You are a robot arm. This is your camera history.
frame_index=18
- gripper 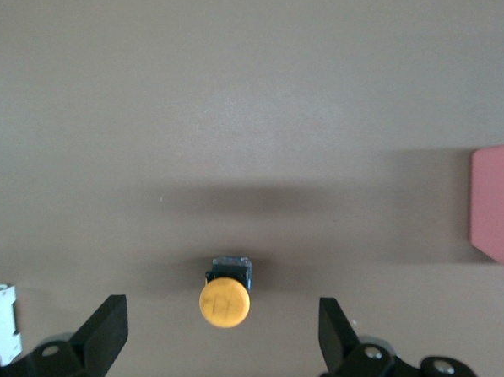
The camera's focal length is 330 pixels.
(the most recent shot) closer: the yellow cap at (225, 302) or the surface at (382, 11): yellow cap at (225, 302)
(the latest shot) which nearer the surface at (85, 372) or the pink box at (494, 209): surface at (85, 372)
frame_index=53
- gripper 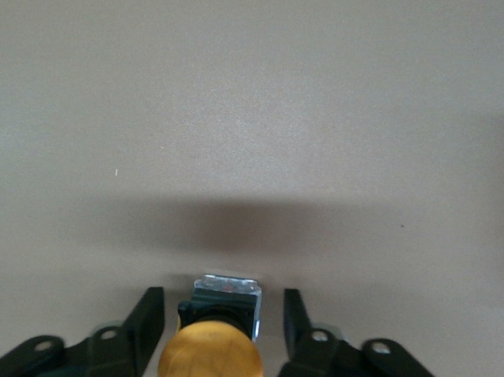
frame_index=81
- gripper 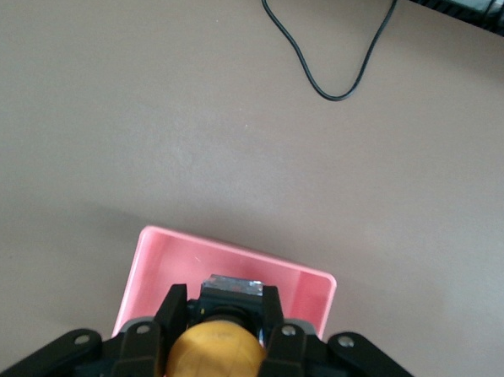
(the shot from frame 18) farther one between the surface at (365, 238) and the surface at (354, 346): surface at (365, 238)
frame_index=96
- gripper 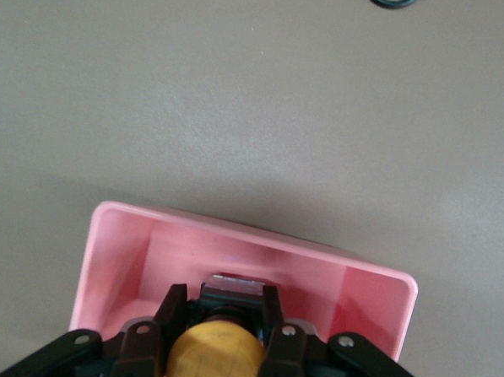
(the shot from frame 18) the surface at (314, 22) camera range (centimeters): 30.1
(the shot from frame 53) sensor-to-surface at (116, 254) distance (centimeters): 19.3
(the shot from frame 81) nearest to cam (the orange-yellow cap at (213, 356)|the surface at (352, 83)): orange-yellow cap at (213, 356)
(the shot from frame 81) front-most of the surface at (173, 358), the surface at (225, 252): surface at (173, 358)
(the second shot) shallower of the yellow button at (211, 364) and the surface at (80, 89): yellow button at (211, 364)
